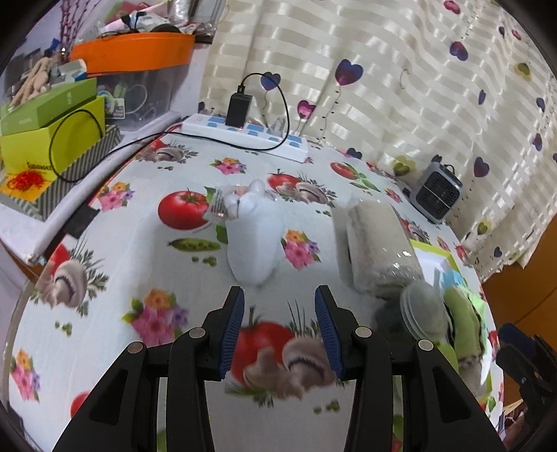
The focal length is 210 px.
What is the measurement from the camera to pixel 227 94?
1.405ft

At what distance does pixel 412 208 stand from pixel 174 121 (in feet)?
2.066

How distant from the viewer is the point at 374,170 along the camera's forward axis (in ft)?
1.723

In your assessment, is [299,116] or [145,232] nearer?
[145,232]

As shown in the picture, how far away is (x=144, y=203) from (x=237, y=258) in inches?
5.68

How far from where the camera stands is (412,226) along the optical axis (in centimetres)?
39.1

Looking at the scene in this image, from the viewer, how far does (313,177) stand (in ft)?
1.233

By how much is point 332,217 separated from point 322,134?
29.2cm

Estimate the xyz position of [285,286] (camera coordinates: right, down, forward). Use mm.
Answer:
(7, 50, 211)

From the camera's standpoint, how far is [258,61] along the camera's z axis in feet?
1.141

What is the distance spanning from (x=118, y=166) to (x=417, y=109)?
662 mm

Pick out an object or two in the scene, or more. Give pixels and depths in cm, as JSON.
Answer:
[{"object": "beige roll", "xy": [376, 250], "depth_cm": 20.9}, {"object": "glossy fruit-print tablecloth", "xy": [139, 278], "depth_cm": 16.7}, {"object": "white plush toy", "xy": [252, 236], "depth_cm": 18.3}]

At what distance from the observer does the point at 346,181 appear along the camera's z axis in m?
0.416

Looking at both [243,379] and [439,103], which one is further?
[439,103]

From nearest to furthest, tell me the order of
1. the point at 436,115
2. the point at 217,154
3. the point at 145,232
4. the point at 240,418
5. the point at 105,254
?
the point at 240,418 < the point at 105,254 < the point at 145,232 < the point at 217,154 < the point at 436,115

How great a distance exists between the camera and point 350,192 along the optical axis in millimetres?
384

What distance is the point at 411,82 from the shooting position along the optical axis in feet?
1.087

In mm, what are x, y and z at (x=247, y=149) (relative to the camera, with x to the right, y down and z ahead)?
(-57, -165, 381)
